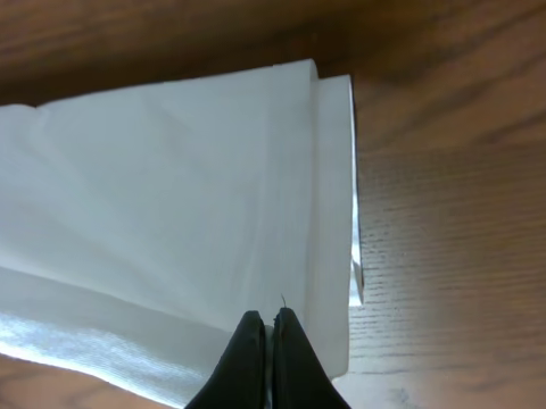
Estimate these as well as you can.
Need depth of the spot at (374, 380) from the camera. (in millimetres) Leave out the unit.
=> 265
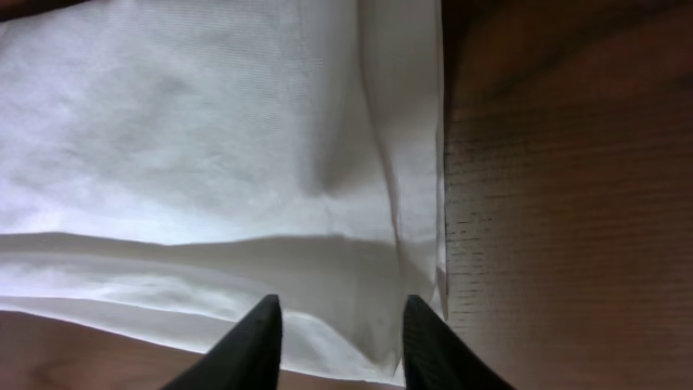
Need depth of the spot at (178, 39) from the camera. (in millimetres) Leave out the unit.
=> 108
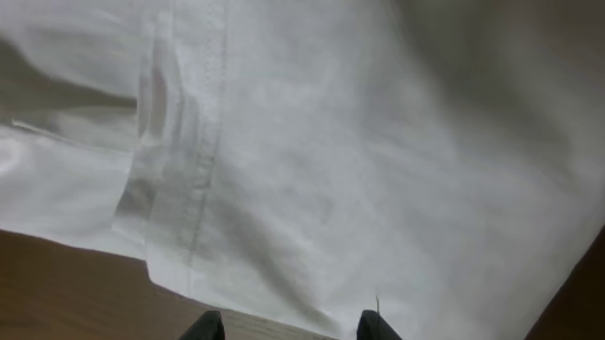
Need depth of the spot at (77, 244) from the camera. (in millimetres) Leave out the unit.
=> 221
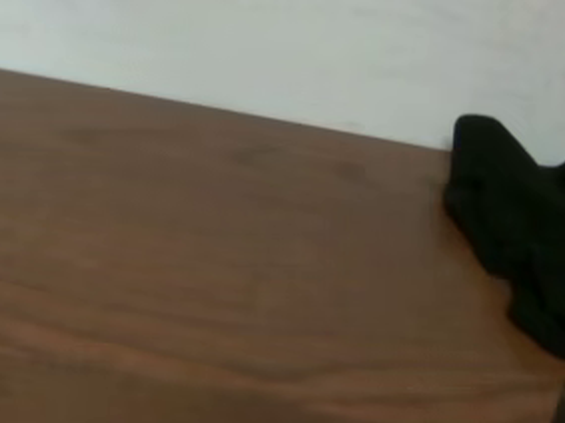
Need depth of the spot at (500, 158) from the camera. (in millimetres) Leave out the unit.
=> 540
